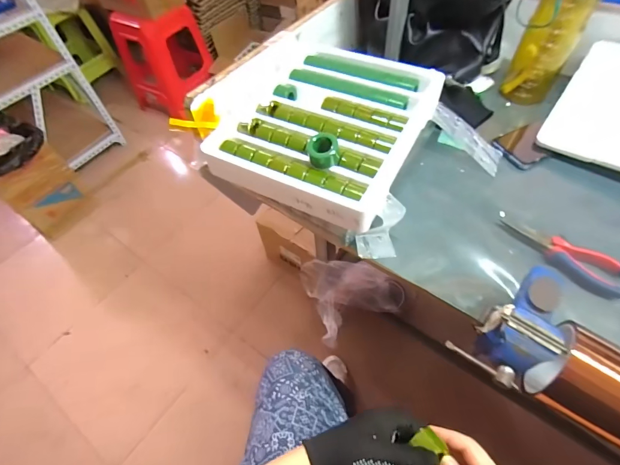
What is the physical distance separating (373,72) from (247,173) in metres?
0.30

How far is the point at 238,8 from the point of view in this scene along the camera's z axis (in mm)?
1819

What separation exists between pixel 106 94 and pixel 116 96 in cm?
5.1

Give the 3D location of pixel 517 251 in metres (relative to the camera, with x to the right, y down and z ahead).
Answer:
(0.285, 0.026, 0.463)

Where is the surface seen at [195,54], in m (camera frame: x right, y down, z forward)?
(-0.612, -0.952, 1.805)

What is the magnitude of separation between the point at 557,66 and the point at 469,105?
6.74 inches

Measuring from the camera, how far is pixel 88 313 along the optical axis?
1214 mm

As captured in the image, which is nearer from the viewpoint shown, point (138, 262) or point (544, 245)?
point (544, 245)

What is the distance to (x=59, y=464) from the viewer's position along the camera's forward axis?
0.99m

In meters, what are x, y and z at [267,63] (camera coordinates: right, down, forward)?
(-0.072, -0.289, 0.575)

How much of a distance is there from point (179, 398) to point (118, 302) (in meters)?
0.42

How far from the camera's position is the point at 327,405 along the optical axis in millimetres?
567

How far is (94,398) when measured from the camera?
1083 mm

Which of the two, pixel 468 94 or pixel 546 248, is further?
pixel 468 94

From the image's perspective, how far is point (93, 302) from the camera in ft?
4.05

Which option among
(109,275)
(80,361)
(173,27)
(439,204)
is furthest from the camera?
(173,27)

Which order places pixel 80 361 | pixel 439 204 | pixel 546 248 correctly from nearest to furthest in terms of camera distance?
pixel 546 248
pixel 439 204
pixel 80 361

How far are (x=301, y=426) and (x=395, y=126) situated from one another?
0.47 metres

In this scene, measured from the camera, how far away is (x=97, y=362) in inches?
44.76

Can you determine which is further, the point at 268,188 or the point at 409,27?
the point at 409,27

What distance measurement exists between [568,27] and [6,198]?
163.0 centimetres

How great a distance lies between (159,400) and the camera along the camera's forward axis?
42.00 inches

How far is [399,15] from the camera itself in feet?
1.98
